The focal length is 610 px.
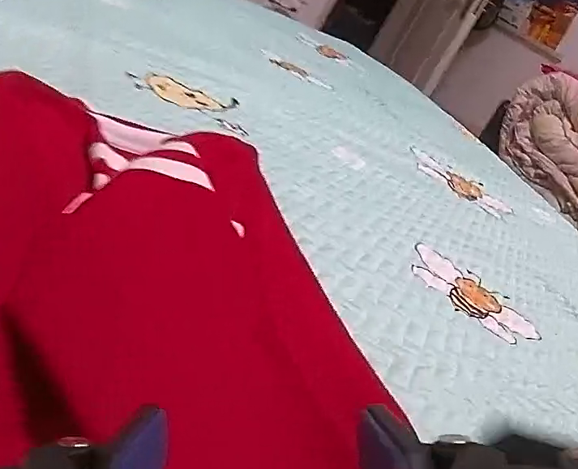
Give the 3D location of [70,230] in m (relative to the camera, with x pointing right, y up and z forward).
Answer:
(-0.102, 0.003, 0.270)

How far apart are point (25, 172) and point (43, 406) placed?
16.3cm

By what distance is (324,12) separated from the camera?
7.990 feet

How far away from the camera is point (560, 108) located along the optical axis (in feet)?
5.54

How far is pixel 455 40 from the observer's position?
8.460ft

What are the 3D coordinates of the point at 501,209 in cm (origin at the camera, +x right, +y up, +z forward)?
(33.3, 4.2, 90.8)

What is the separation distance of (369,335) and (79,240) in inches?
8.31

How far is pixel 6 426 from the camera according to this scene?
0.19 meters

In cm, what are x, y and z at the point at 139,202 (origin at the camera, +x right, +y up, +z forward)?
(-7.7, 1.7, 30.4)

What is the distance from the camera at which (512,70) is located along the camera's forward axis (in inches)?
105.75

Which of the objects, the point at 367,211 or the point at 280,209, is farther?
the point at 367,211

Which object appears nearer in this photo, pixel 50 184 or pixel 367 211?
pixel 50 184

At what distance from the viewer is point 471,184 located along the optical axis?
3.095ft

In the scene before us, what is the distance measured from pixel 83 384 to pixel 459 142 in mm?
1071

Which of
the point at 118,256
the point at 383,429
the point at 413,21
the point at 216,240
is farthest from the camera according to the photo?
the point at 413,21

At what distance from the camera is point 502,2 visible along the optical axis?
9.003ft

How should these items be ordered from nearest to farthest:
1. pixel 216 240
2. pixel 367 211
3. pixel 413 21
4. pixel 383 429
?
pixel 383 429 → pixel 216 240 → pixel 367 211 → pixel 413 21

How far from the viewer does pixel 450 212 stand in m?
0.75

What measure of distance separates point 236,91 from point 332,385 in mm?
499

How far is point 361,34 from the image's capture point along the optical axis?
158.39 inches

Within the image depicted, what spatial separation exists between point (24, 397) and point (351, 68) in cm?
118.1

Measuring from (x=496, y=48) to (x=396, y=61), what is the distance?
550 millimetres

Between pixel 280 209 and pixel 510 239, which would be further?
pixel 510 239
